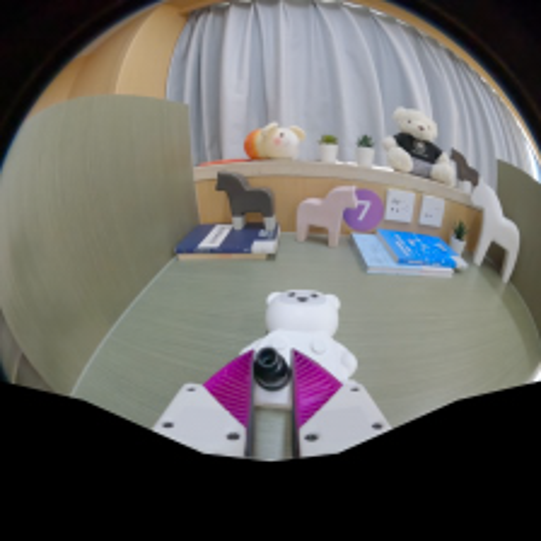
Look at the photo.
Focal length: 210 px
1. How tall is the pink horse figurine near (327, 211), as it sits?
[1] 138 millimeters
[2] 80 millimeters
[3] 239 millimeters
[1]
